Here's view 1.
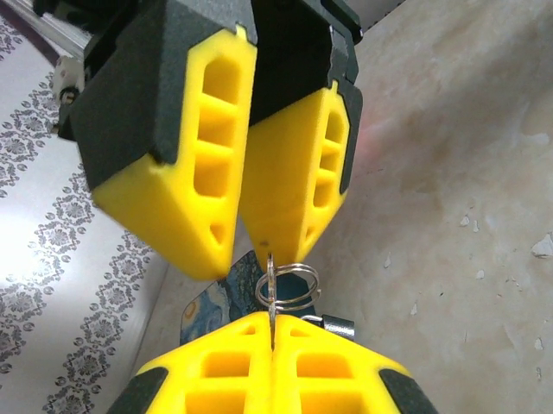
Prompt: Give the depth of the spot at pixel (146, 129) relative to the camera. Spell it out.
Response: Seven centimetres

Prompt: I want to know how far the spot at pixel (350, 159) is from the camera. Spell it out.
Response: Thirteen centimetres

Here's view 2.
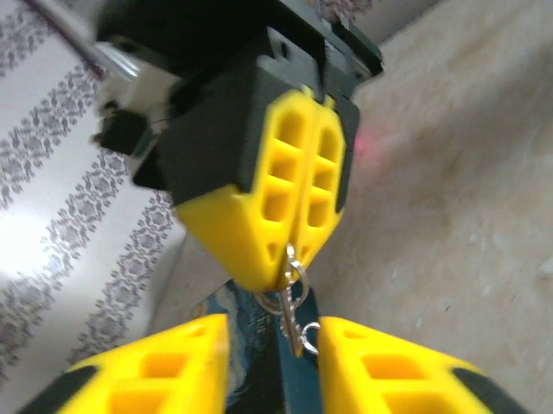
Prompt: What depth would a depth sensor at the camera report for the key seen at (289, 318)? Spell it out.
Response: Eleven centimetres

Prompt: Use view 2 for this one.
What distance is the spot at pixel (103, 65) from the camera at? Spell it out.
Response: Seventy-six centimetres

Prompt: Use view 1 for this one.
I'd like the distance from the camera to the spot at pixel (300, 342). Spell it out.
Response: Seven centimetres

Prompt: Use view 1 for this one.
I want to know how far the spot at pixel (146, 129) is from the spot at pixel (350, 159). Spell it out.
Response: Eight centimetres

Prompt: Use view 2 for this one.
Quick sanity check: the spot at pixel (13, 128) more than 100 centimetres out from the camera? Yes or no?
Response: No

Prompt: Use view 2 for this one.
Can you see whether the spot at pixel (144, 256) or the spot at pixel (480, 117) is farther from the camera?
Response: The spot at pixel (144, 256)

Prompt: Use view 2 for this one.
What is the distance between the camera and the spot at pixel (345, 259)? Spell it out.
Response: Thirty-seven centimetres

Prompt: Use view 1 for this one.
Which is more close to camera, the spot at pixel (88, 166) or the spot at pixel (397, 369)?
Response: The spot at pixel (397, 369)

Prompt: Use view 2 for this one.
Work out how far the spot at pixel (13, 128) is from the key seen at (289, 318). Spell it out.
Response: Sixty-nine centimetres

